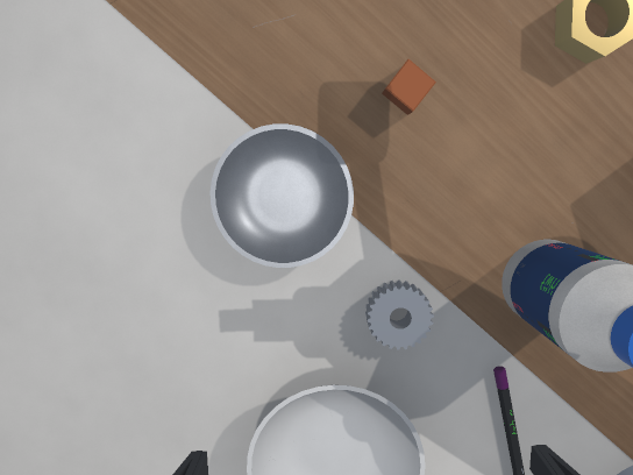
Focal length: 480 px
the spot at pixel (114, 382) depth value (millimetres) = 325
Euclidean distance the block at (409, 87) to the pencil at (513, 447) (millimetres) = 245
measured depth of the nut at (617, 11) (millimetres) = 273
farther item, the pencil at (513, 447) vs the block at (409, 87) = pencil
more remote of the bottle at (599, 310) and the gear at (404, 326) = gear
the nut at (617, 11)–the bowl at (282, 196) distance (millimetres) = 221
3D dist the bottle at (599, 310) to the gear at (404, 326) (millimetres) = 115
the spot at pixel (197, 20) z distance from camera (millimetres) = 289
